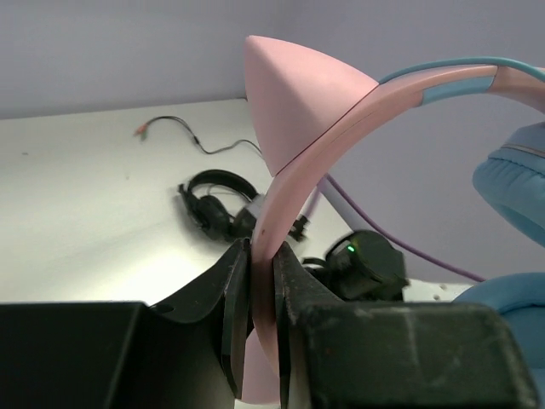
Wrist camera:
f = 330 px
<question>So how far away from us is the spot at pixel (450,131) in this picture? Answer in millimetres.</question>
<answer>659 mm</answer>
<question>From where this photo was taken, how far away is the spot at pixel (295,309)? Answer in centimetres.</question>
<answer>7.2 cm</answer>
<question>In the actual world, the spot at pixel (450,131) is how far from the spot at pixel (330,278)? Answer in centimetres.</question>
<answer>48.0 cm</answer>
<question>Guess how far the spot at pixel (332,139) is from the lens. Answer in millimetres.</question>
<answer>112 mm</answer>
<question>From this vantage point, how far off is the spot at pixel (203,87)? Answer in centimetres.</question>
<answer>88.1 cm</answer>
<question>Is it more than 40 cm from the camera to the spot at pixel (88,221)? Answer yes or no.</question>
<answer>yes</answer>
